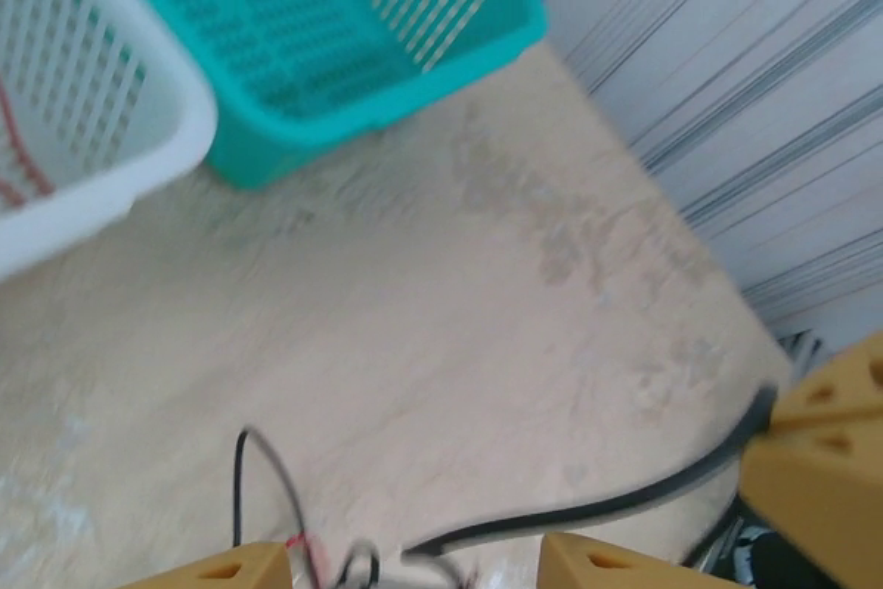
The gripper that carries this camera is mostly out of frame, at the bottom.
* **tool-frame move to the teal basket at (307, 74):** left by 7.3 cm; up by 7.0 cm; forward by 38.3 cm
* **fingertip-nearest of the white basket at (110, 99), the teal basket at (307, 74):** the white basket
